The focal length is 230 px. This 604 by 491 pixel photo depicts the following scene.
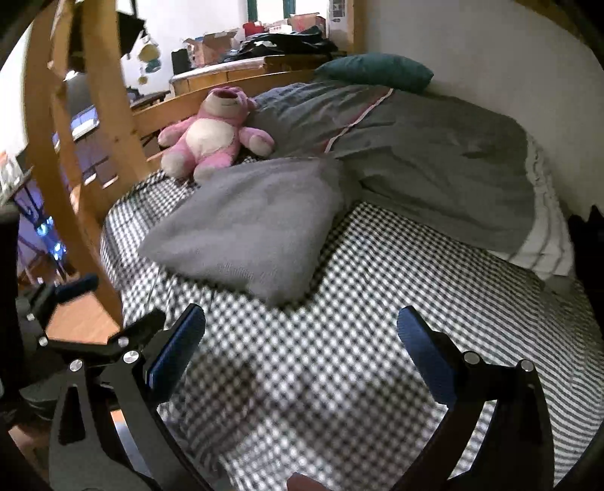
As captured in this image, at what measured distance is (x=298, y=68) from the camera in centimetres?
80.2

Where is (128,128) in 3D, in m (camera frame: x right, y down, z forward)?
(-0.458, -0.306, 0.428)

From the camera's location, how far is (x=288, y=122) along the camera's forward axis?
0.60m

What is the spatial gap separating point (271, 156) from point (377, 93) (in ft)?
1.37

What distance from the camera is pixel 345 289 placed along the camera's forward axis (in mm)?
337

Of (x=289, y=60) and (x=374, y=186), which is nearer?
(x=374, y=186)

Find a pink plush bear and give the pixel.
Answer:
[215, 128]

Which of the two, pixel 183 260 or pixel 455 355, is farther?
pixel 183 260

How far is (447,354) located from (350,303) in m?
0.26

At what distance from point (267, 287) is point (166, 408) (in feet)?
0.76

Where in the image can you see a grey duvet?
[434, 159]

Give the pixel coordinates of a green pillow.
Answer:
[374,70]

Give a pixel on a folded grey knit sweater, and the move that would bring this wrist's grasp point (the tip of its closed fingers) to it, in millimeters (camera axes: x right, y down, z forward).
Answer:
[245, 230], offset (-79, -56, 184)

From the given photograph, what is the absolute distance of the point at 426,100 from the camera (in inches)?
23.07

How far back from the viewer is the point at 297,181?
364 millimetres

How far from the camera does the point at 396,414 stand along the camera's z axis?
8.30 inches

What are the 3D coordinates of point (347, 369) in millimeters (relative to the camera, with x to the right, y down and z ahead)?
(56, 154, 258)

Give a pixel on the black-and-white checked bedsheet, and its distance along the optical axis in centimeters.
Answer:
(359, 340), 28.3 centimeters

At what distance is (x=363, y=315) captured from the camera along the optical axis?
308 millimetres

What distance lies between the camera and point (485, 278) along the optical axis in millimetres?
335

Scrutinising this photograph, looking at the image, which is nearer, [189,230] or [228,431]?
[228,431]

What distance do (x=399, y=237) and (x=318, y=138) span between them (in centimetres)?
32.1
